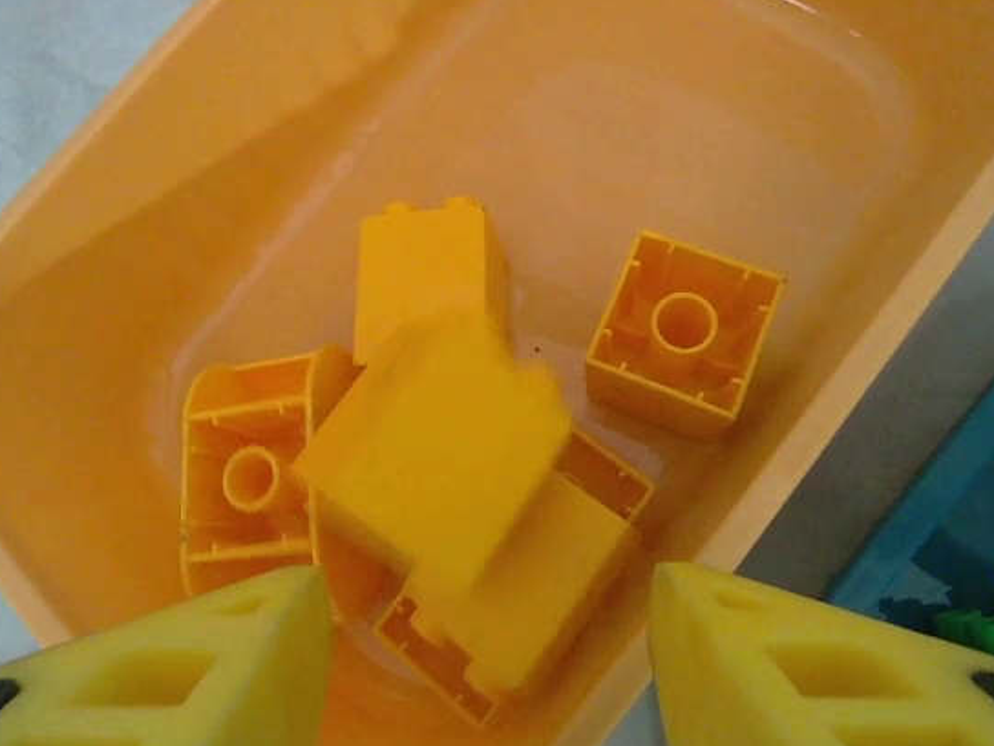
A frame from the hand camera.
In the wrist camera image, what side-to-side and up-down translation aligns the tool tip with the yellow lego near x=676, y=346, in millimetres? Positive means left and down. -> -42, -1
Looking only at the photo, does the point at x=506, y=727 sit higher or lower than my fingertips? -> lower
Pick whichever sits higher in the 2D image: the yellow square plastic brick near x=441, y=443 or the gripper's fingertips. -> the yellow square plastic brick near x=441, y=443
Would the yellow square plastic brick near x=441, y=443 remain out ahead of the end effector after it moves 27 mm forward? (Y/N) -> Y
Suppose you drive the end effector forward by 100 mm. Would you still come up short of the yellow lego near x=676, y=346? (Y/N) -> N
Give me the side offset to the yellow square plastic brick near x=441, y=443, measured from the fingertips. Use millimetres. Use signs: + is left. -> 8
